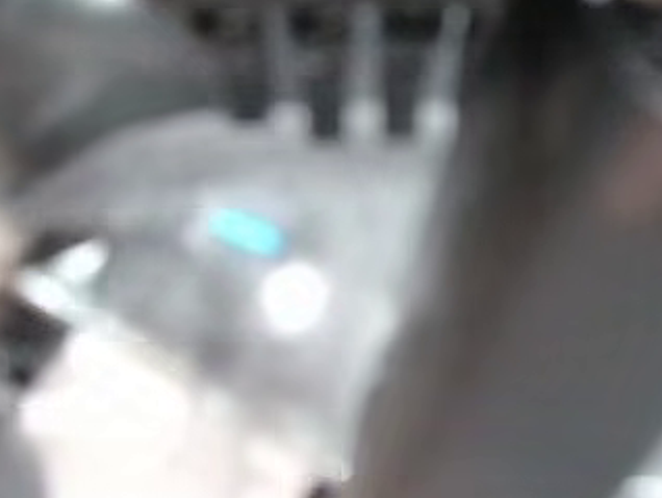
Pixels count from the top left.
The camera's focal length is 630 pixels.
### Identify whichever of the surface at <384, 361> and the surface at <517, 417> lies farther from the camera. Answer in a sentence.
From the camera's viewpoint, the farther of the surface at <384, 361> and the surface at <517, 417> is the surface at <384, 361>.

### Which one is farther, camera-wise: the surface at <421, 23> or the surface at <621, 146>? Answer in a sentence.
When the surface at <421, 23> and the surface at <621, 146> are compared by camera distance, the farther is the surface at <421, 23>.

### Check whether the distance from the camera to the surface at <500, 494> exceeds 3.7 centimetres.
yes

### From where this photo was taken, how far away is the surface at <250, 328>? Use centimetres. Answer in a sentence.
The z-distance from the camera to the surface at <250, 328> is 53.8 centimetres.

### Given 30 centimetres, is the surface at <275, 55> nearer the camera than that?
yes

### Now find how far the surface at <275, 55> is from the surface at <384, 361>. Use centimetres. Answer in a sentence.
The surface at <384, 361> and the surface at <275, 55> sit about 6.4 centimetres from each other.

